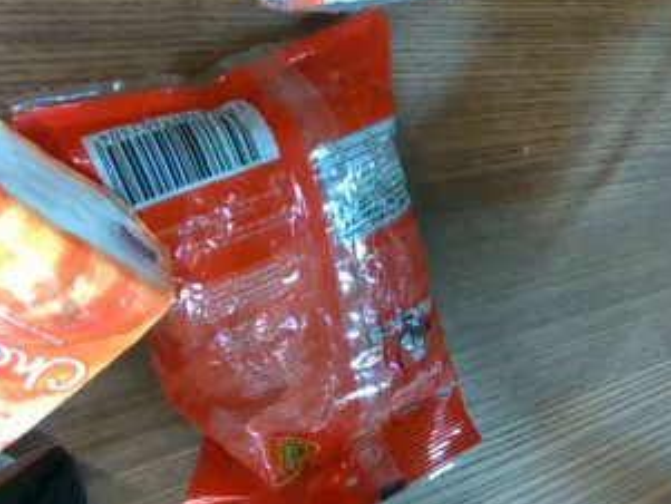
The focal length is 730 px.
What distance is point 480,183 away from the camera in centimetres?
28.1

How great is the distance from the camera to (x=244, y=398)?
0.706 ft

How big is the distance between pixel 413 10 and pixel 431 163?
5.6 centimetres

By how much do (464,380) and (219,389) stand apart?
0.439 feet

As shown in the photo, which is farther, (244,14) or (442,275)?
(442,275)

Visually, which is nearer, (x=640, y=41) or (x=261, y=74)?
(x=261, y=74)

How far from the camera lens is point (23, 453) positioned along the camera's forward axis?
0.744ft

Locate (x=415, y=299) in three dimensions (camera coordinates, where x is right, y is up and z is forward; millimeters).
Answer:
(27, -16, 240)

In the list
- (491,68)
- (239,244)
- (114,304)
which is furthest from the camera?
(491,68)

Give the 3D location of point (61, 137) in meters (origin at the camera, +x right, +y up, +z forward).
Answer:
(-0.064, 0.028, 0.184)

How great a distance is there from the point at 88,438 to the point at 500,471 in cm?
19.4

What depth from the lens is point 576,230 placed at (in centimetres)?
31.7

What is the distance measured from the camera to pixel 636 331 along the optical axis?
36.6 cm

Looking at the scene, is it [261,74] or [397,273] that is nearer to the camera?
[261,74]

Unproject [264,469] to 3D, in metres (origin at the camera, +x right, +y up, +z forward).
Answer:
(-0.021, -0.066, 0.228)

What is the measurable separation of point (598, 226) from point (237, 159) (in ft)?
0.648

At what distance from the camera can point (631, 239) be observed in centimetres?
34.0

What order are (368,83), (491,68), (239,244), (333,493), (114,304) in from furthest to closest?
(491,68)
(333,493)
(368,83)
(239,244)
(114,304)

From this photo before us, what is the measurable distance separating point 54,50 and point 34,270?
0.212 feet

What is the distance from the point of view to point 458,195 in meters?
0.277

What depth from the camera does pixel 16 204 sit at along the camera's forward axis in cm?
16.0

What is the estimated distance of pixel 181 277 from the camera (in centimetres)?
19.3
